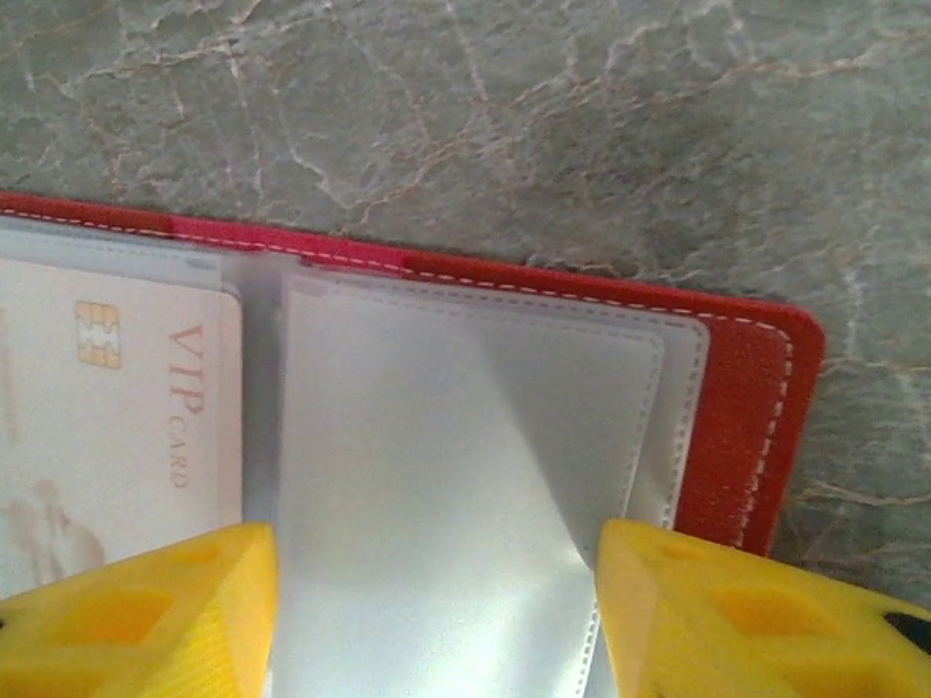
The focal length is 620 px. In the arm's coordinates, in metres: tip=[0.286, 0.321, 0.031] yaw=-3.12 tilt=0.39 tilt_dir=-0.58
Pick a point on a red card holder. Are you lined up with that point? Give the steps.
Red card holder: at (764, 353)
Going straight down, the gripper lands at: (454, 516)
Offset right in the image ≈ 0.044 m
Offset up in the image ≈ 0.031 m
Image right, in the arm's axes = (cos(yaw), sin(yaw)) = (cos(-3.12), sin(-3.12)) = (-1.000, -0.022)
Image up, in the arm's axes = (-sin(yaw), cos(yaw)) = (0.022, -1.000)
Move = offset right · image right + offset up · image up = 0.044 · (-1.000, -0.022) + 0.031 · (0.022, -1.000) = (-0.043, -0.032) m
Target = tip + move = (0.286, 0.321) + (-0.043, -0.032) = (0.243, 0.289) m
Distance to move = √((-0.043)² + (-0.032)²) = 0.054 m
Lined up (within 0.02 m)? 0.054 ≥ 0.02, so no
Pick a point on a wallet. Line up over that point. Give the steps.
Wallet: at (155, 378)
Going straight down, the gripper lands at: (454, 516)
Offset right in the image ≈ -0.057 m
Offset up in the image ≈ 0.019 m
Image right, in the arm's axes = (cos(yaw), sin(yaw)) = (cos(-3.12), sin(-3.12)) = (-1.000, -0.022)
Image up, in the arm's axes = (-sin(yaw), cos(yaw)) = (0.022, -1.000)
Move = offset right · image right + offset up · image up = -0.057 · (-1.000, -0.022) + 0.019 · (0.022, -1.000) = (0.057, -0.018) m
Target = tip + move = (0.286, 0.321) + (0.057, -0.018) = (0.343, 0.303) m
Distance to move = √(0.057² + (-0.018)²) = 0.060 m
Lined up before moving (within 0.02 m)? 0.060 ≥ 0.02, so no
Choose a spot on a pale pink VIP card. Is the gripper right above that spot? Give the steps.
Pale pink VIP card: at (103, 378)
Going straight down, the gripper lands at: (454, 516)
Offset right in the image ≈ -0.068 m
Offset up in the image ≈ 0.018 m
Image right, in the arm's axes = (cos(yaw), sin(yaw)) = (cos(-3.12), sin(-3.12)) = (-1.000, -0.022)
Image up, in the arm's axes = (-sin(yaw), cos(yaw)) = (0.022, -1.000)
Move = offset right · image right + offset up · image up = -0.068 · (-1.000, -0.022) + 0.018 · (0.022, -1.000) = (0.068, -0.017) m
Target = tip + move = (0.286, 0.321) + (0.068, -0.017) = (0.354, 0.304) m
Distance to move = √(0.068² + (-0.017)²) = 0.070 m
Lined up (within 0.02 m)? 0.070 ≥ 0.02, so no
